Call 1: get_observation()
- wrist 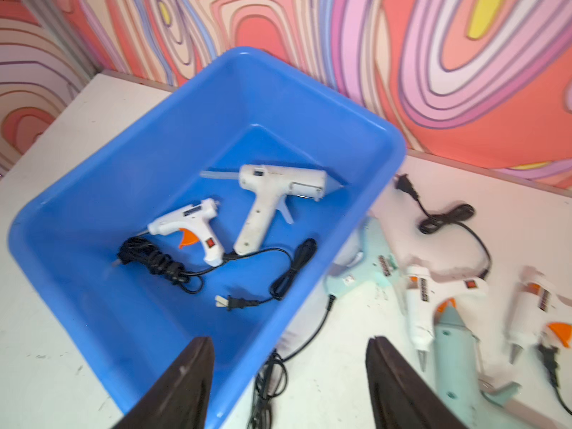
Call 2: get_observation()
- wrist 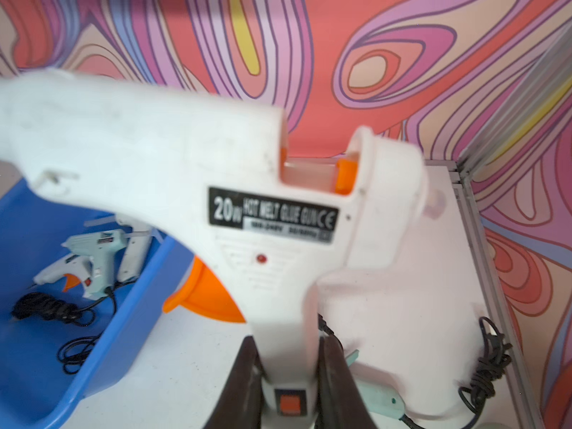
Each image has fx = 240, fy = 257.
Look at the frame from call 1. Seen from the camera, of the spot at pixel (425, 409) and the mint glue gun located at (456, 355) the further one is the mint glue gun located at (456, 355).
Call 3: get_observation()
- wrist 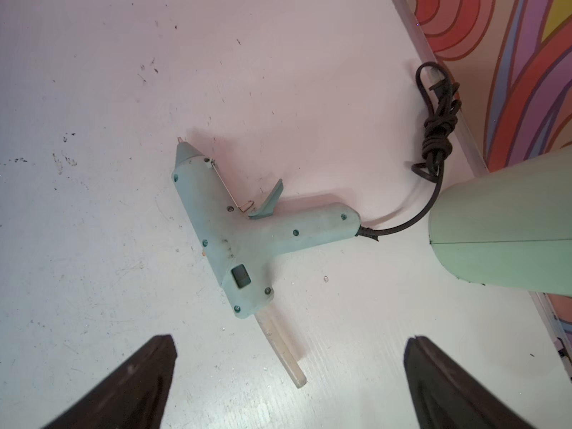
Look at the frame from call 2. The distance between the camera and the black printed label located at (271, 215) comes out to 2.0 in.
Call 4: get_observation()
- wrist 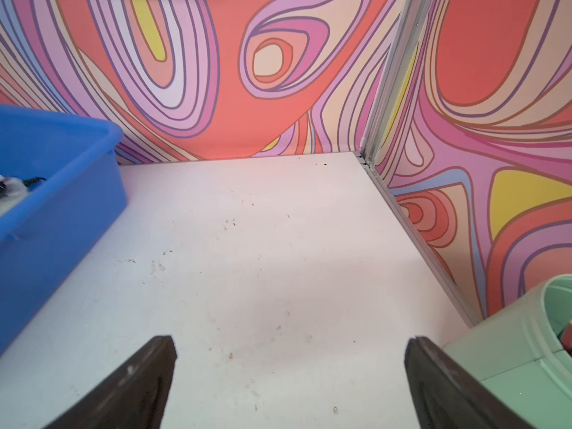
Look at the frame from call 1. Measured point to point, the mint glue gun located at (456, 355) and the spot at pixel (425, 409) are 11.9 in apart.
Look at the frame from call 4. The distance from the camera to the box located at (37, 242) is 11.0 in.
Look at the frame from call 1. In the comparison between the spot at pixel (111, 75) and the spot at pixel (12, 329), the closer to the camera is the spot at pixel (12, 329).
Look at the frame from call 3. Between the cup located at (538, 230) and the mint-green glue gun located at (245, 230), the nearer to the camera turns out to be the cup.
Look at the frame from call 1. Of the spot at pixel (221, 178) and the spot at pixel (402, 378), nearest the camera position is the spot at pixel (402, 378).
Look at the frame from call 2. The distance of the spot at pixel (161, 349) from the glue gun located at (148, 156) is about 18.0 in.
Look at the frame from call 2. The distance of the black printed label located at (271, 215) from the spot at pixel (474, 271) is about 20.2 in.
